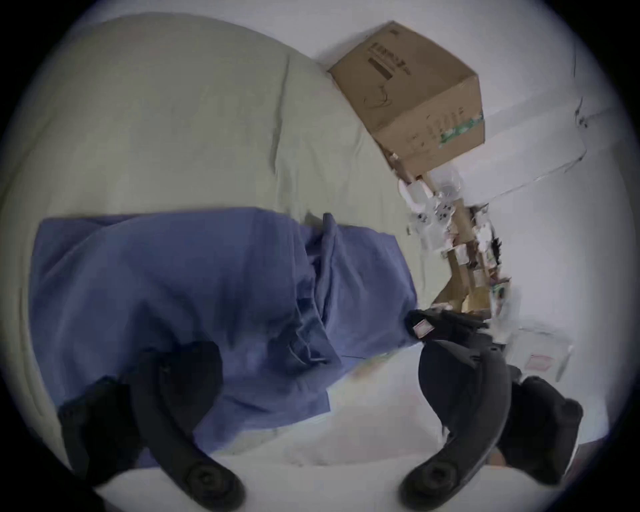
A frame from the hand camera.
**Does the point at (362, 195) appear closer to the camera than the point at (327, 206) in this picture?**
No

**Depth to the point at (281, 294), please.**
5 inches, roughly.

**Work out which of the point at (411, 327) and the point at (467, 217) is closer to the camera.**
Closer: the point at (411, 327)

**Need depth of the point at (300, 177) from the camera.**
It's about 9 inches away.

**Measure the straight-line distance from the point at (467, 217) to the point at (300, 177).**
Around 65 inches, point to point.

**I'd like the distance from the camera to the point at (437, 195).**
I'd say 39 inches.

